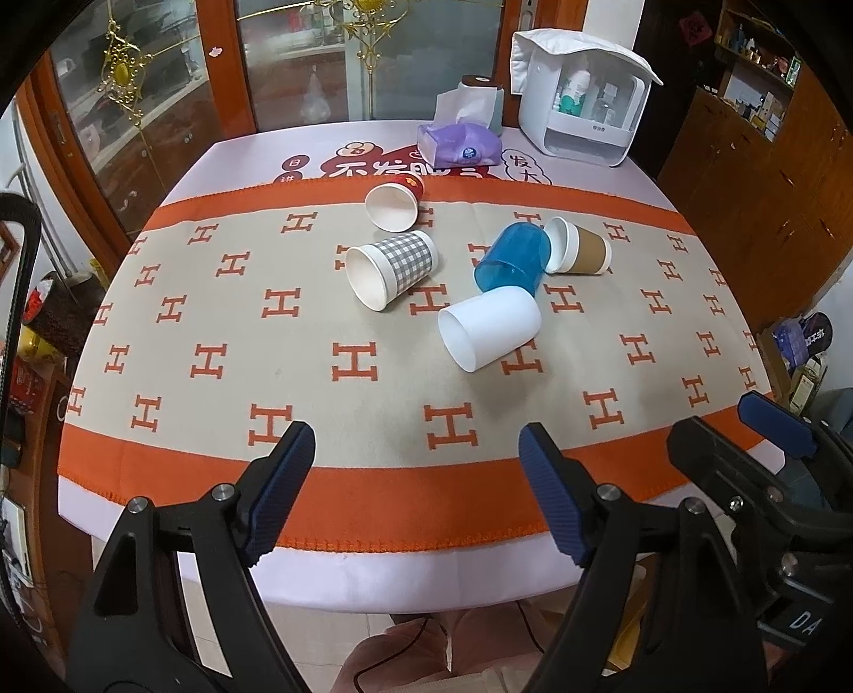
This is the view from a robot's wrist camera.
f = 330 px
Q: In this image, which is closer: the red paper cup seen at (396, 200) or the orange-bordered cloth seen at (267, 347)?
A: the orange-bordered cloth
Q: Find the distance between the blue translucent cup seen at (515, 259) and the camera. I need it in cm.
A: 34.2 centimetres
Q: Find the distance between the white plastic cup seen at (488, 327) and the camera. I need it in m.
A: 0.302 metres
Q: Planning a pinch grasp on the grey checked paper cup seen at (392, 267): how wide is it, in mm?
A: 61 millimetres
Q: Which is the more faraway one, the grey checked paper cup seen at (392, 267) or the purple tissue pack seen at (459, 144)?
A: the purple tissue pack
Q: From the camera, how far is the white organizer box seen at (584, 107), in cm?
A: 52.6 centimetres
